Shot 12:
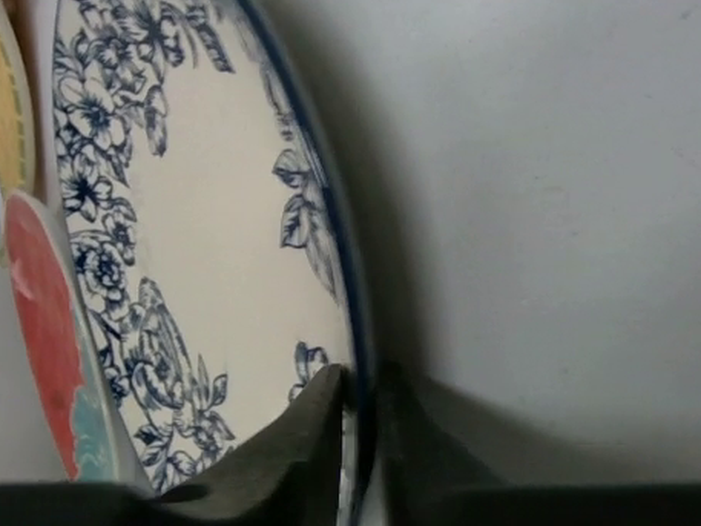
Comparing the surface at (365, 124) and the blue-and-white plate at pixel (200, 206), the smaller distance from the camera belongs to the surface at (365, 124).
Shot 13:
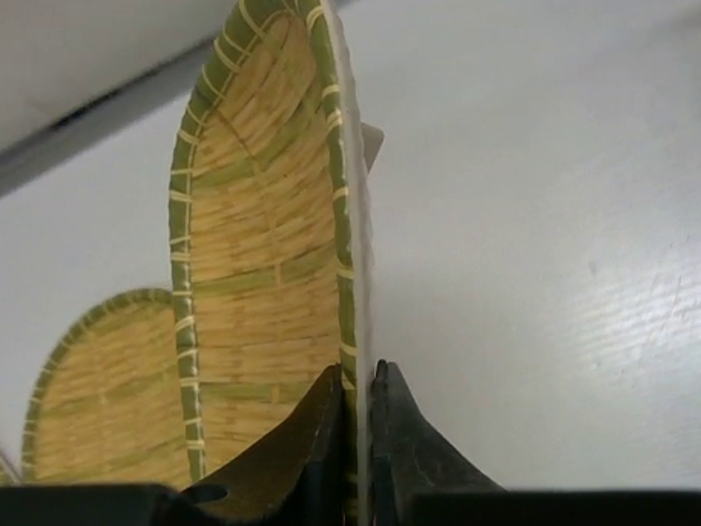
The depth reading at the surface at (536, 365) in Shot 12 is 4.3 inches.
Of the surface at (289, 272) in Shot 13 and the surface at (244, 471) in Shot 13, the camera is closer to the surface at (244, 471) in Shot 13.
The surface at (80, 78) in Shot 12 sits 9.0 inches from the camera.
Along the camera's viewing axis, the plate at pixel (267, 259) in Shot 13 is 8.2 inches out.
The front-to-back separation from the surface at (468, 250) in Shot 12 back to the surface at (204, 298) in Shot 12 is 3.6 inches.
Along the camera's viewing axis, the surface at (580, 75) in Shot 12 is 3.7 inches out.
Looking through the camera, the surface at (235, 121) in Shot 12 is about 6.6 inches away.
